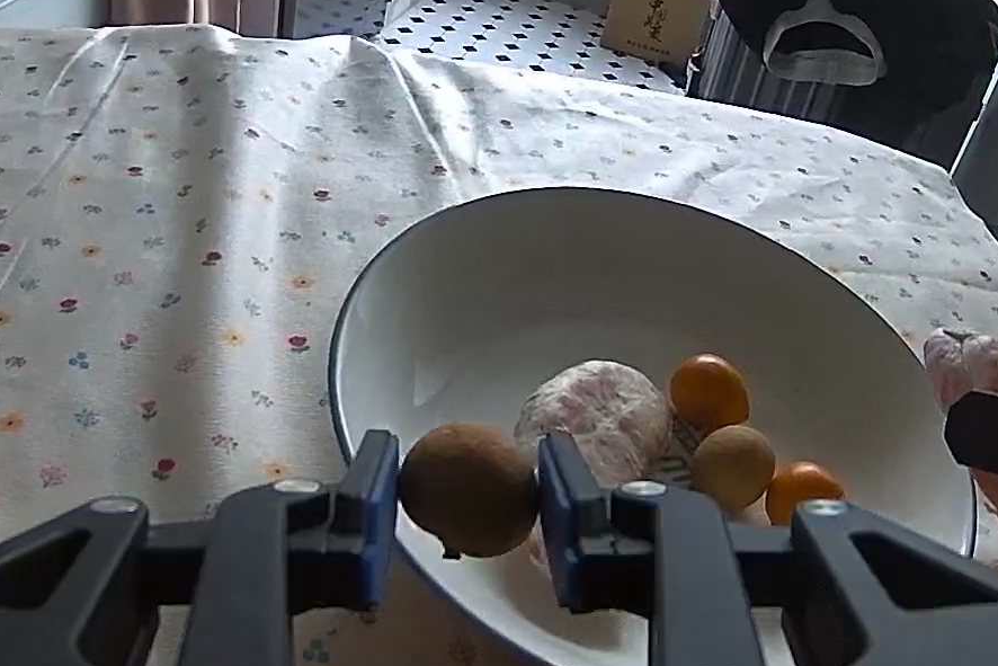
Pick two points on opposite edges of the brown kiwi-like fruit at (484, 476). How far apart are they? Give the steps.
Actual size ≈ 1.9 cm
Endpoints: (428, 530), (516, 447)
Apparent size = √((516 - 428)² + (530 - 447)²) = 121 px
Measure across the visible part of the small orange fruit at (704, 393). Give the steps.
Actual size ≈ 2.5 cm
Endpoints: (671, 404), (743, 381)
Apparent size = √((743 - 671)² + (404 - 381)²) = 76 px
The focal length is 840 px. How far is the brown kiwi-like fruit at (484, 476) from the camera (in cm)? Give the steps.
Distance = focal length × actual size / apparent size = 840 × 1.9 / 121 = 13.2 cm
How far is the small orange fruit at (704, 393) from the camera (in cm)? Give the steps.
Distance = focal length × actual size / apparent size = 840 × 2.5 / 76 = 27.6 cm
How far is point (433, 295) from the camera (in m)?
0.276
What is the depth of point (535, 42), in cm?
244.1
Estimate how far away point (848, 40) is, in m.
1.097
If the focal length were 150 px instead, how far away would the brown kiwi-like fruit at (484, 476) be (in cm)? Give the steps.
Distance = focal length × actual size / apparent size = 150 × 1.9 / 121 = 2.4 cm
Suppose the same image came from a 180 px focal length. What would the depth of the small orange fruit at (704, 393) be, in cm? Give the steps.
Distance = focal length × actual size / apparent size = 180 × 2.5 / 76 = 5.9 cm
